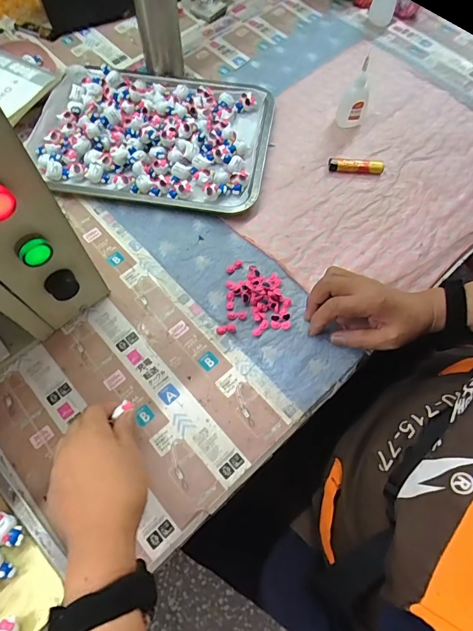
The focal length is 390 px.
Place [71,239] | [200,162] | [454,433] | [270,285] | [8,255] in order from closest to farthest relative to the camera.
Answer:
[454,433], [8,255], [71,239], [270,285], [200,162]

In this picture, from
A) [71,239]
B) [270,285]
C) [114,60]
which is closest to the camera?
[71,239]

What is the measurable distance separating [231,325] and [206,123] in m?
0.318

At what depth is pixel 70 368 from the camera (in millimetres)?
456

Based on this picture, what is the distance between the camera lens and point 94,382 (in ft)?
1.476

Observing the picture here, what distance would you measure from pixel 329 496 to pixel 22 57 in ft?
2.682

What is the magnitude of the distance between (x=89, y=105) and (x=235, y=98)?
227 millimetres

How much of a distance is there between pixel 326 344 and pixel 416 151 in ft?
1.136

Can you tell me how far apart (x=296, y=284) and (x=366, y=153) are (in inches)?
9.73

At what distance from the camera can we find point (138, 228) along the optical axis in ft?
1.765

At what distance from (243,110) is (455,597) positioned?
2.056 ft

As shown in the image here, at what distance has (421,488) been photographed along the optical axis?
293 mm

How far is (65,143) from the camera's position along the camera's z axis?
0.575 m

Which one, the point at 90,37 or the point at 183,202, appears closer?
the point at 183,202

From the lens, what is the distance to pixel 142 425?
43.4cm

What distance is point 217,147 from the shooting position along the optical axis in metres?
0.563

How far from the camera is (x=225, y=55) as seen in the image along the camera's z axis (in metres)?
0.651

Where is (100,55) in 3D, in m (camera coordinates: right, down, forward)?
(-0.238, -0.453, 0.672)

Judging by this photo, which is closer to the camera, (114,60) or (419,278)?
(419,278)

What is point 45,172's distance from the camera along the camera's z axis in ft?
1.817

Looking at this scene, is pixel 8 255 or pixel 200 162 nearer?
pixel 8 255

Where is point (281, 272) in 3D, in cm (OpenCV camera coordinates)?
(5.9, -5.7, 50.7)

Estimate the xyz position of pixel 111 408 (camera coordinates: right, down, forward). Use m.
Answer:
(-0.131, 0.097, 0.405)
